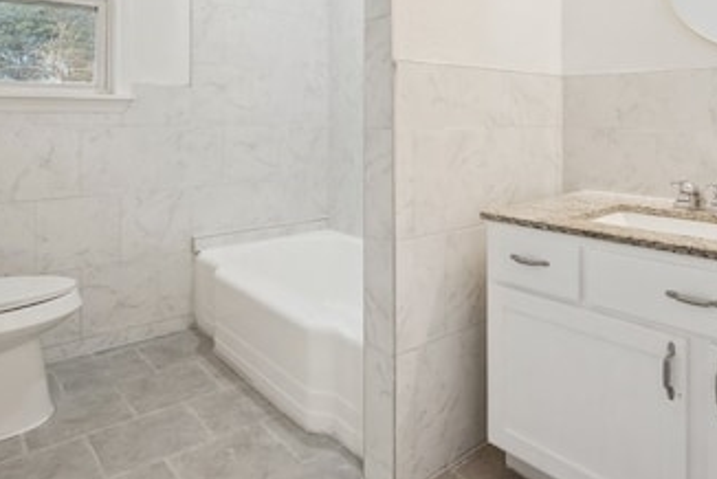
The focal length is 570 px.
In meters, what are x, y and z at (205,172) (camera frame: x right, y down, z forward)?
(-0.79, -0.38, 3.16)

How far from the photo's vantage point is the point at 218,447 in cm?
216

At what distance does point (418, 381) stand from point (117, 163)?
193 cm

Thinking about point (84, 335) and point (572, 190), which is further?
point (84, 335)

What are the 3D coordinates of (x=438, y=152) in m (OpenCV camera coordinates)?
(0.25, -0.27, 1.70)

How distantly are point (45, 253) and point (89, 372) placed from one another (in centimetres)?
57

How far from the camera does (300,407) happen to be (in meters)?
2.25

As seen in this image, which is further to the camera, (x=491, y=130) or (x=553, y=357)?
(x=491, y=130)

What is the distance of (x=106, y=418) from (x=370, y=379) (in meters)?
1.15

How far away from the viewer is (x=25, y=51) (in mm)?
2730

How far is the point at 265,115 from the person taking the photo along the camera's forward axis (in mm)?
3279

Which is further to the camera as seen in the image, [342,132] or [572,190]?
[342,132]

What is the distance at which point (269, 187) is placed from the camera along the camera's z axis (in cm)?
336

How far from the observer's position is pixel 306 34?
10.9ft

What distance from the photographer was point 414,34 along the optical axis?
1.59 metres

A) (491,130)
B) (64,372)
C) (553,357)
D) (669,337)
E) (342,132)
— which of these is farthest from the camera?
(342,132)

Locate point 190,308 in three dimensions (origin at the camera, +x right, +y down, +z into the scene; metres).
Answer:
(-0.85, 0.33, 3.26)

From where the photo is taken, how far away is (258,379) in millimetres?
2533

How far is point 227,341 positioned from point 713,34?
7.72 ft

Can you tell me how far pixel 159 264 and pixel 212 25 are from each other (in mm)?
1275

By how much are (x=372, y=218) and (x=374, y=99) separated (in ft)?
1.16

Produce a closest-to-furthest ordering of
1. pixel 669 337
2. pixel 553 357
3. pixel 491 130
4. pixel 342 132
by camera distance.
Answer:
pixel 669 337 < pixel 553 357 < pixel 491 130 < pixel 342 132

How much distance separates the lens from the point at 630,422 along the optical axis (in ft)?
4.54
